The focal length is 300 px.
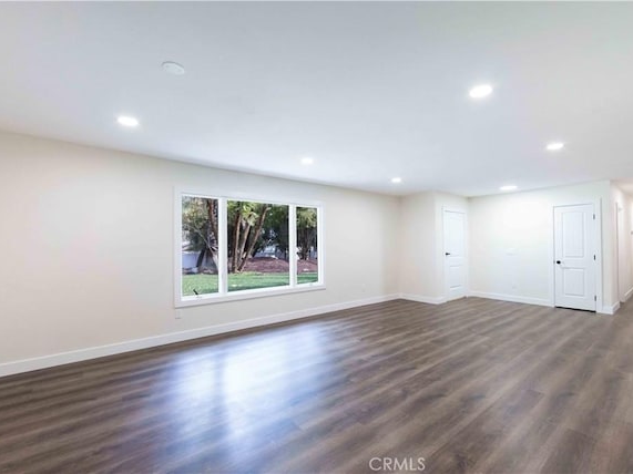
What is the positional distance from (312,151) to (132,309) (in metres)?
3.06

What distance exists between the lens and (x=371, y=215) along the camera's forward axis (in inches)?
266

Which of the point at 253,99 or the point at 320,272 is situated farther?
the point at 320,272

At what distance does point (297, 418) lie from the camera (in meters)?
2.29

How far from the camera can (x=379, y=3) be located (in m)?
1.46

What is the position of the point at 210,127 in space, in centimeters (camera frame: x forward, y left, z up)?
(308, 108, 111)

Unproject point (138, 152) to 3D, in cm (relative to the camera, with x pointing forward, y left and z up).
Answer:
(391, 229, 109)

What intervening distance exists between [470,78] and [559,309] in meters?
5.72

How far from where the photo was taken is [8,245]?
10.6 feet

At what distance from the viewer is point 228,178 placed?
4752mm

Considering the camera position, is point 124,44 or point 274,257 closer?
point 124,44

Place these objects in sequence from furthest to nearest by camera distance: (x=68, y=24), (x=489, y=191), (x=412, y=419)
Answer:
1. (x=489, y=191)
2. (x=412, y=419)
3. (x=68, y=24)

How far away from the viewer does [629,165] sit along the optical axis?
14.1ft

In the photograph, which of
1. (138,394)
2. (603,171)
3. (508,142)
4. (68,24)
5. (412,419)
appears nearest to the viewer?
(68,24)

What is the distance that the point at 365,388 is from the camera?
274cm

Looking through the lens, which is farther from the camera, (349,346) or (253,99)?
(349,346)

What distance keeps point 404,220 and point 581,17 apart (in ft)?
19.1

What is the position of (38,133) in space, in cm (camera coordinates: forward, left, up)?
(328, 296, 110)

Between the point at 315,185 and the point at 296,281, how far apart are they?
6.20 ft

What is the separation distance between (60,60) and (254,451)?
9.29 feet

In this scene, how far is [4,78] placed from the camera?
2.21 meters

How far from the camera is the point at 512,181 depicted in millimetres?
5400

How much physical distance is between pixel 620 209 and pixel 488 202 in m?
2.50
